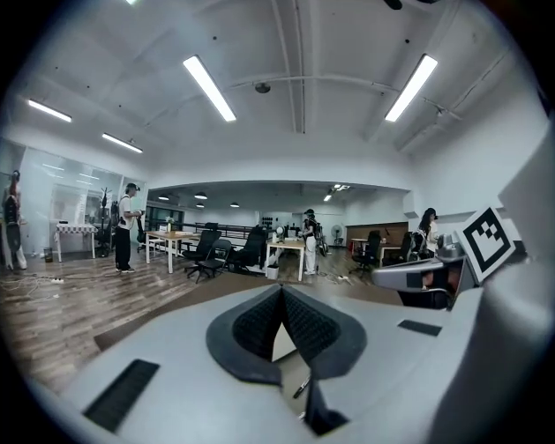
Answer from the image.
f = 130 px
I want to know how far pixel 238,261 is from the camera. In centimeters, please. 214.2 centimeters.
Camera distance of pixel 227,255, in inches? 81.8 inches.
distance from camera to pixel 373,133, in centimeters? 204.5 centimeters.
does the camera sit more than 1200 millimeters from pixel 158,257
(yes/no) Yes.
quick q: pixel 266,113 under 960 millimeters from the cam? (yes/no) No.
